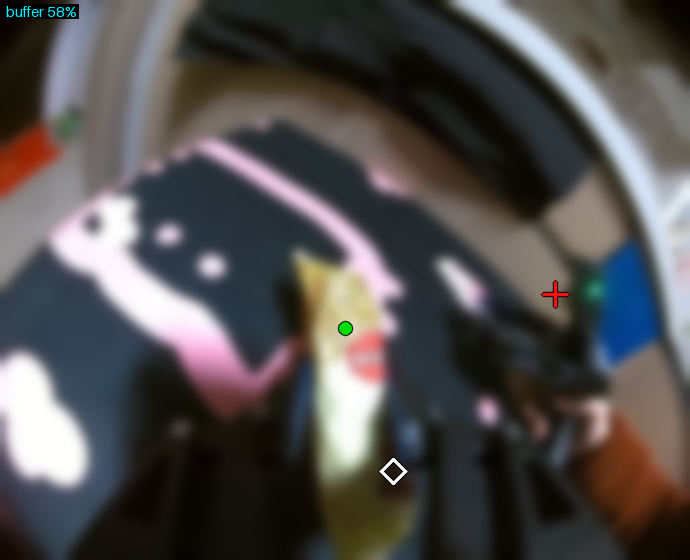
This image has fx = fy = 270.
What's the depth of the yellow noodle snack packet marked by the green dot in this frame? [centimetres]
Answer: 11.0
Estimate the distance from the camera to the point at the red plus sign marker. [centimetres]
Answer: 37.3
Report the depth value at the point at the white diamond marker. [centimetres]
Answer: 7.6
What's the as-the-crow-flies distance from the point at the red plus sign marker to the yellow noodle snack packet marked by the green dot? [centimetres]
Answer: 46.5
